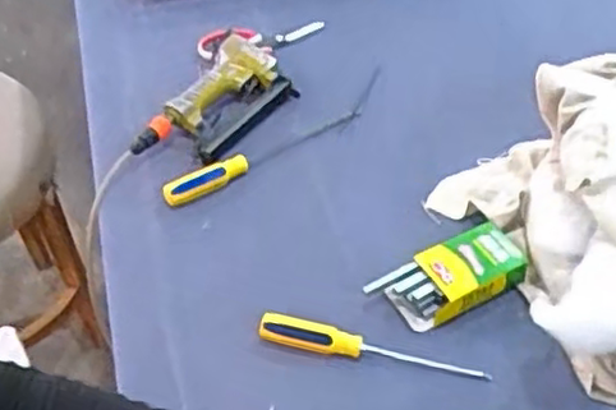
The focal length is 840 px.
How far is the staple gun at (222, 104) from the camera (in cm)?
114.7
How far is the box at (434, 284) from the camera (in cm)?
95.7
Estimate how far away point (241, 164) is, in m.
1.082
